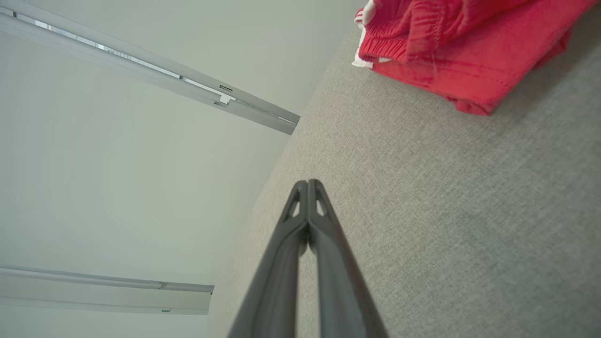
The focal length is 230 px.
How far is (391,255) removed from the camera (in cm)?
16.9

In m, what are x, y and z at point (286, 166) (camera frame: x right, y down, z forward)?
(-0.024, -0.007, 0.385)

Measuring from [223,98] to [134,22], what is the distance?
0.816 ft

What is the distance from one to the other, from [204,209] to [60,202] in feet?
1.456

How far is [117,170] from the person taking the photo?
0.682 m

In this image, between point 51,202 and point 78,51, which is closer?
point 78,51

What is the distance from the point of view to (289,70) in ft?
2.051

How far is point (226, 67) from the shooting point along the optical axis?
58.7 cm

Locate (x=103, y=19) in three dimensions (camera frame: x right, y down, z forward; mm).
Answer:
(-432, -334, 472)

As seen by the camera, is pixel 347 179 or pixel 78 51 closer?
pixel 347 179

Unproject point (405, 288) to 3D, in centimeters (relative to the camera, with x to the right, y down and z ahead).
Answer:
(7.1, 7.9, 15.4)

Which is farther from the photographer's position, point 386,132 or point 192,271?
point 192,271

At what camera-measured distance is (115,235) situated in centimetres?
81.8

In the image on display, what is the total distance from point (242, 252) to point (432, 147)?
16.11 inches

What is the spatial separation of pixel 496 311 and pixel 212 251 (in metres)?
1.026

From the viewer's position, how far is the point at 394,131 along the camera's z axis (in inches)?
7.71

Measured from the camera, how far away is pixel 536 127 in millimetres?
115

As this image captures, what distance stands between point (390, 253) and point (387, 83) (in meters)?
0.155

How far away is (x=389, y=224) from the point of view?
17.7 centimetres

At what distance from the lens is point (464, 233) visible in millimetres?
133

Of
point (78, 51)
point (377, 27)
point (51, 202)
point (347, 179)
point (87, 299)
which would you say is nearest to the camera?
point (377, 27)

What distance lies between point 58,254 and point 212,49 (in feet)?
3.178

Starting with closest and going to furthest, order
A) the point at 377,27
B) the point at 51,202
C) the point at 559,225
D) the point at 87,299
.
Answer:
the point at 559,225 → the point at 377,27 → the point at 51,202 → the point at 87,299
